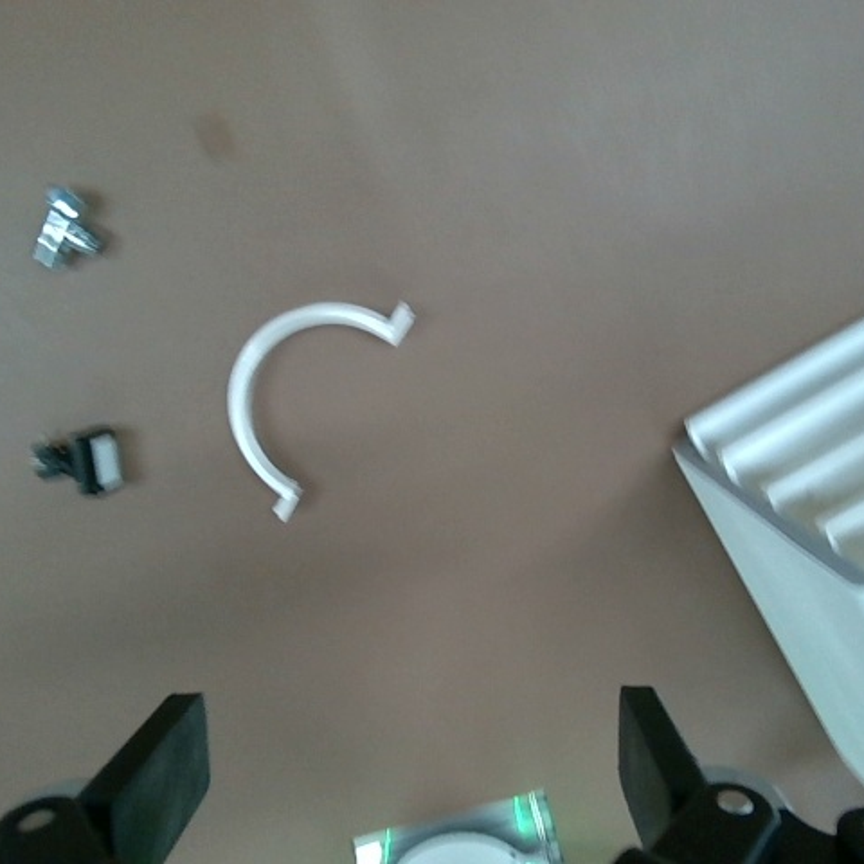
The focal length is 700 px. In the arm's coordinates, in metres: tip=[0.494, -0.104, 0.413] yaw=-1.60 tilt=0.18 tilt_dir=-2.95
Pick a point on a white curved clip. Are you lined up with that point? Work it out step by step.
White curved clip: at (389, 328)
Going straight down, the gripper lands at: (426, 381)
Offset right in the image ≈ -0.026 m
Offset up in the image ≈ 0.045 m
Image right, in the arm's axes = (cos(yaw), sin(yaw)) = (cos(-1.60), sin(-1.60)) = (-0.029, -1.000)
Image up, in the arm's axes = (-sin(yaw), cos(yaw)) = (1.000, -0.029)
Move = offset right × image right + offset up × image up = -0.026 × (-0.029, -1.000) + 0.045 × (1.000, -0.029) = (0.046, 0.025) m
New position = tip + move = (0.494, -0.104) + (0.046, 0.025) = (0.540, -0.079) m
Distance to move = √(0.046² + 0.025²) = 0.052 m
Lined up (within 0.02 m)? 0.052 ≥ 0.02, so no
